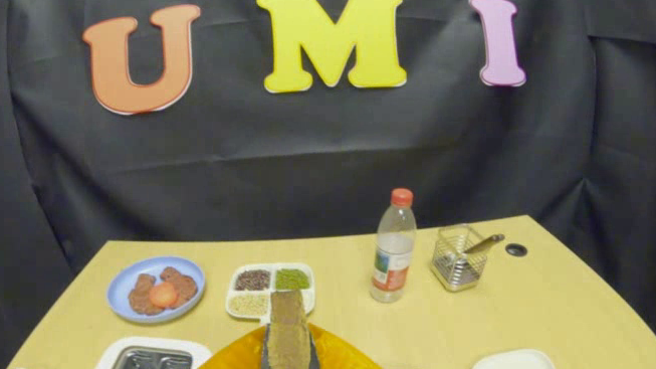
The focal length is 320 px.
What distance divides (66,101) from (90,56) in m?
0.152

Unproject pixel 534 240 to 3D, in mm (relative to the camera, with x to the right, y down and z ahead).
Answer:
(542, 165, 703)

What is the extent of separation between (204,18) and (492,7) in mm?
789

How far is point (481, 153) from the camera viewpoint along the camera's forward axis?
34.65 inches

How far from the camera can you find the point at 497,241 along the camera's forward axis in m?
0.468

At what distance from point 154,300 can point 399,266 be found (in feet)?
1.430

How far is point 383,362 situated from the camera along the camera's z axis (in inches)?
15.84

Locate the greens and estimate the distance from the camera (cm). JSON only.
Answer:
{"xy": [293, 279], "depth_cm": 58.6}

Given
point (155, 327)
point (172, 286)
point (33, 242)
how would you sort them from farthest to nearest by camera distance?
point (33, 242), point (172, 286), point (155, 327)

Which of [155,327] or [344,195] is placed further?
[344,195]

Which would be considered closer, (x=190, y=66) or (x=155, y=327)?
(x=155, y=327)

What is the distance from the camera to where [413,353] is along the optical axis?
1.360 feet

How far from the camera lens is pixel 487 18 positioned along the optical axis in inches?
28.14

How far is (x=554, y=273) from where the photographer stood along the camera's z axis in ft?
1.842

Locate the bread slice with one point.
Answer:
(287, 349)

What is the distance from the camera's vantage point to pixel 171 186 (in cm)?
77.5

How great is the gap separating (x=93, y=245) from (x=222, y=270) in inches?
19.38

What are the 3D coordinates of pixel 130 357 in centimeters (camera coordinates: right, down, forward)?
(-19.1, 19.9, 23.0)

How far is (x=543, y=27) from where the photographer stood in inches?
28.34
